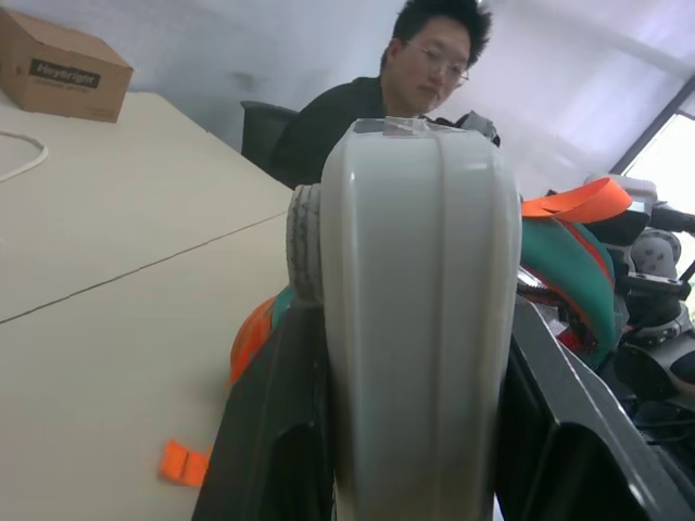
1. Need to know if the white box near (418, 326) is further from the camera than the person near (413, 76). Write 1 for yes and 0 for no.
0
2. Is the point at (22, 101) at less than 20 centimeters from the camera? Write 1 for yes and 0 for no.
0
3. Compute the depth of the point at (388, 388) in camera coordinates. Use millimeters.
Maybe 60 millimeters.
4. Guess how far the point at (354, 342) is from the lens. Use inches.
The camera is 2.3 inches from the point at (354, 342).
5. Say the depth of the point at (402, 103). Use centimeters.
89.9 centimeters from the camera.
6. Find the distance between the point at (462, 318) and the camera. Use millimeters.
58 millimeters or so.
